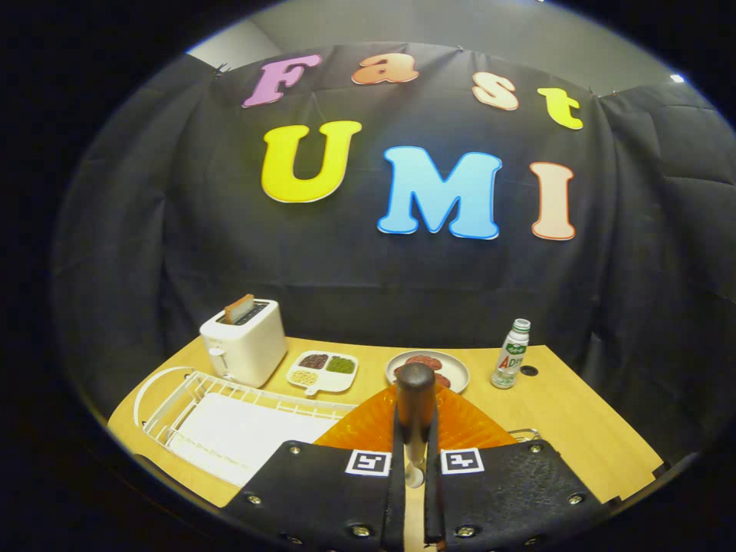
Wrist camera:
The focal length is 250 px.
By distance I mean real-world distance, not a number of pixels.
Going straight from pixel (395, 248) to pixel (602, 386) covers 980 millimeters.
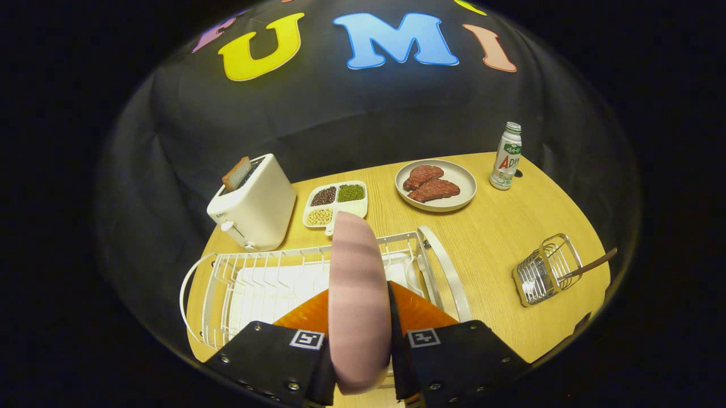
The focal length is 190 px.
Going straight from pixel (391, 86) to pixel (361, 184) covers 369 millimeters.
